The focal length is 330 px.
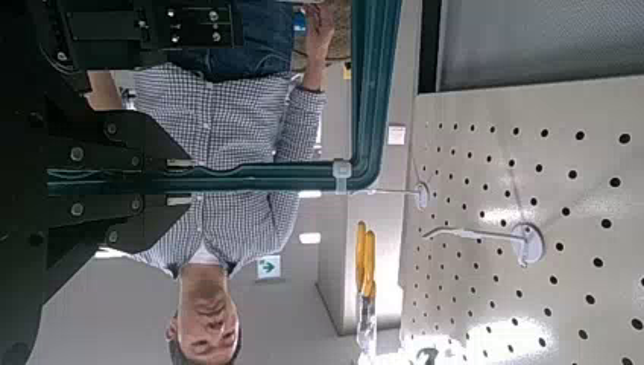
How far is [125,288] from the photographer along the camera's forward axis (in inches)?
126.23

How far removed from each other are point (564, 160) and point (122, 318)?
3.725 metres

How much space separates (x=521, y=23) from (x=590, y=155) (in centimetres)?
16.5

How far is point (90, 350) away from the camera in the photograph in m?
2.904

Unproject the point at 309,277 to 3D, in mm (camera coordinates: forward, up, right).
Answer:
(3531, -978, -160)

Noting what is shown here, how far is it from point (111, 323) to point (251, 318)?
129.4cm

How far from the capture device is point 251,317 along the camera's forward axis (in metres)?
3.094

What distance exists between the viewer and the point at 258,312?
314.2 cm

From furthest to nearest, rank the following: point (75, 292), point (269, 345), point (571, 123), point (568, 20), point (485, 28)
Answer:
point (75, 292) > point (269, 345) > point (485, 28) > point (568, 20) > point (571, 123)

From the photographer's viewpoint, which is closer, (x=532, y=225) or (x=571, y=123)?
(x=571, y=123)

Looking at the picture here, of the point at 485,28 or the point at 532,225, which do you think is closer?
the point at 532,225

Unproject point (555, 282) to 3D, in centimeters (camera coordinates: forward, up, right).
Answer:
(26.6, -7.8, 18.8)

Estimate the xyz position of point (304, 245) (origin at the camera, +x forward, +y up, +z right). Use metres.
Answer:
(3.531, -0.634, -0.208)

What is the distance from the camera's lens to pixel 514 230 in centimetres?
29.8

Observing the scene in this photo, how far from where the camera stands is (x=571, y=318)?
251mm

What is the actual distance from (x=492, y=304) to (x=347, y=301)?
2435 millimetres

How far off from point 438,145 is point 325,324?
2.895 meters

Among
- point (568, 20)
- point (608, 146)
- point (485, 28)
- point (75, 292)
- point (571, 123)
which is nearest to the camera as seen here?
point (608, 146)

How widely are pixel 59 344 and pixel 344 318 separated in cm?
252.2

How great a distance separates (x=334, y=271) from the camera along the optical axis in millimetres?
2836

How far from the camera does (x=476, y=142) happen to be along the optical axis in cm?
34.6

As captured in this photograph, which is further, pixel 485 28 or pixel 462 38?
pixel 462 38

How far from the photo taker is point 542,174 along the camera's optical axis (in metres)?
0.271
